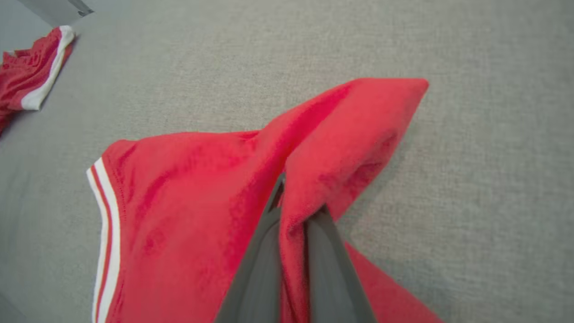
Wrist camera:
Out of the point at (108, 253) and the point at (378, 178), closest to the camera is the point at (378, 178).
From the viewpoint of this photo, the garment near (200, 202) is 14.9 cm away.
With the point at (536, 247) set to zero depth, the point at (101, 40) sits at 21.5 cm.
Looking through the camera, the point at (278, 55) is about 18.8 cm away.
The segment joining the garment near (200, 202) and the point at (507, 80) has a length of 20.5 cm.
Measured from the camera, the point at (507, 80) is 13.1 cm away.
